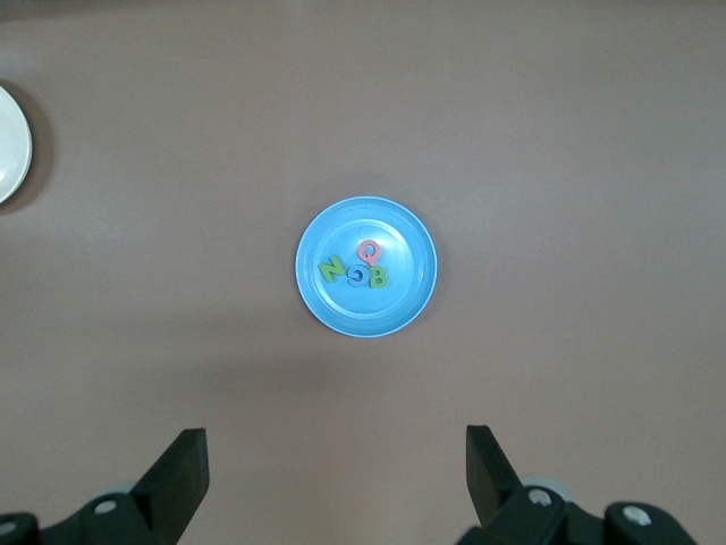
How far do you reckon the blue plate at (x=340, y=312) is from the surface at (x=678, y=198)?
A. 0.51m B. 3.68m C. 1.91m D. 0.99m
A.
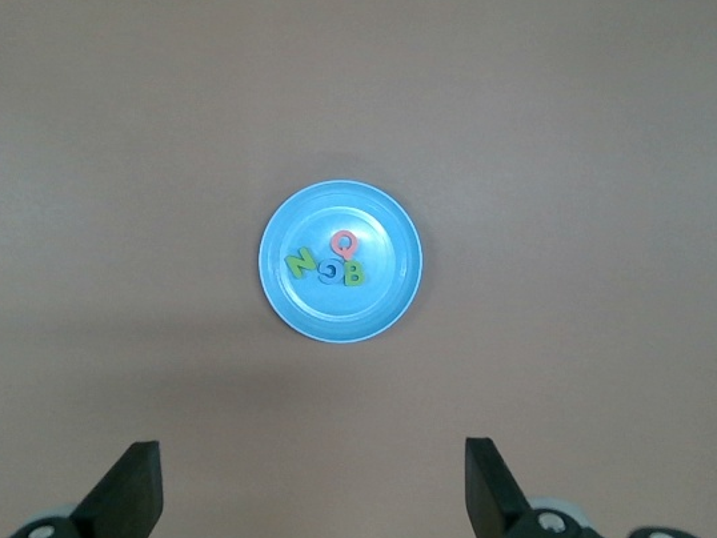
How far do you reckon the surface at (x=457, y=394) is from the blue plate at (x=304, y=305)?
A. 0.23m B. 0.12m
A.
